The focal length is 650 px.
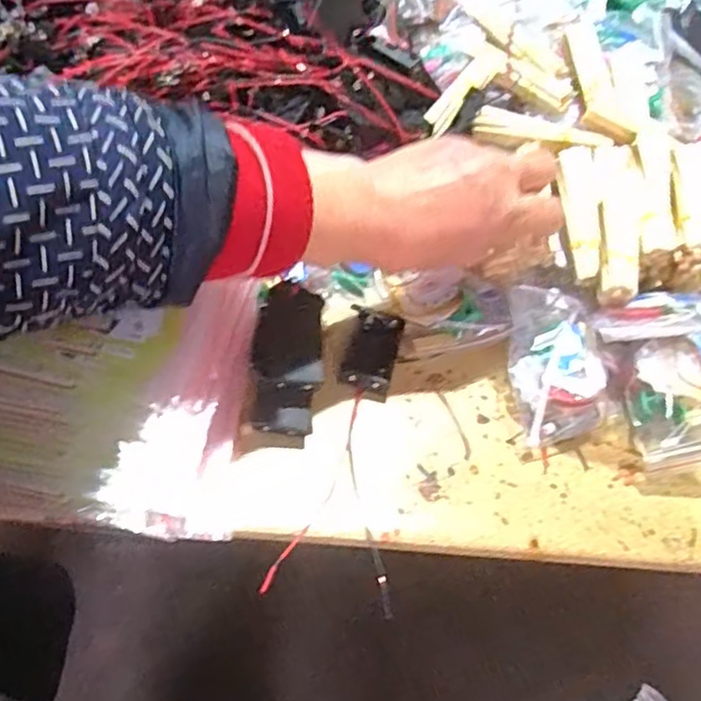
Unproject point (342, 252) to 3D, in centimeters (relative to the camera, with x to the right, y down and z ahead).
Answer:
(-0.6, -5.1, 35.1)

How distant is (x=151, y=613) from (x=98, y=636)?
8.7 cm

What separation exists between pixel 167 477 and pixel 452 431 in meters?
0.18

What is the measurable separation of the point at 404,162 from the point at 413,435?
15.7 cm

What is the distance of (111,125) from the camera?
255mm

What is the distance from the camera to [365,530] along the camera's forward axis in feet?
1.16

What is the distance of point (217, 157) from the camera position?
0.28m

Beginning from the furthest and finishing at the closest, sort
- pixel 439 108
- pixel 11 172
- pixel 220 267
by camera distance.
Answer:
pixel 439 108 > pixel 220 267 > pixel 11 172

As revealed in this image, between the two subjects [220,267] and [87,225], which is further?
[220,267]

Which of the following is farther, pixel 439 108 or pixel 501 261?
pixel 439 108

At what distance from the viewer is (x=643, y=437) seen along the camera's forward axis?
424 mm

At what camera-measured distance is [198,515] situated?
1.064 ft

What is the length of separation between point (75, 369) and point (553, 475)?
275 millimetres

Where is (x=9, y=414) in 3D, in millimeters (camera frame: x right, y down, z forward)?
(-169, 32, 304)

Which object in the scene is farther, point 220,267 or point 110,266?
point 220,267

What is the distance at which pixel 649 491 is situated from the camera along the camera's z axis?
0.40 meters

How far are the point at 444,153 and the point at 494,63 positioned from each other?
222 millimetres

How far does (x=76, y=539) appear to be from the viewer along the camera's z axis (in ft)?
3.37

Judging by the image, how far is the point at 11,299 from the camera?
0.24m

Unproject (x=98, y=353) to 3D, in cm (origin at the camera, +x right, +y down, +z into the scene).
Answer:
(-12.5, 0.2, 31.0)

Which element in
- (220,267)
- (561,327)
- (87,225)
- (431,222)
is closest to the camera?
(87,225)

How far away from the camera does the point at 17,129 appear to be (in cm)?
22.9

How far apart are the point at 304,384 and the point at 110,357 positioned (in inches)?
4.29
